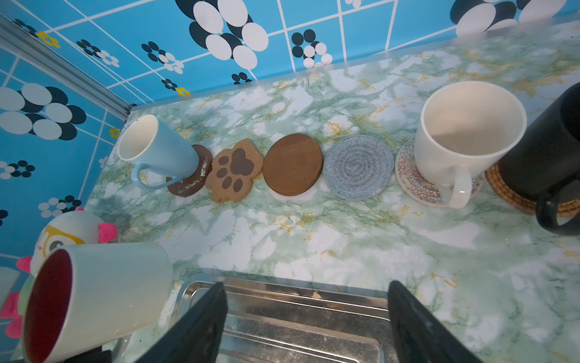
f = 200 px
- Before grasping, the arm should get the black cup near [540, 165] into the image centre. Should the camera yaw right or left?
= right
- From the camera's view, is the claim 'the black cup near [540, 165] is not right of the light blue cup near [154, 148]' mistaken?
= yes
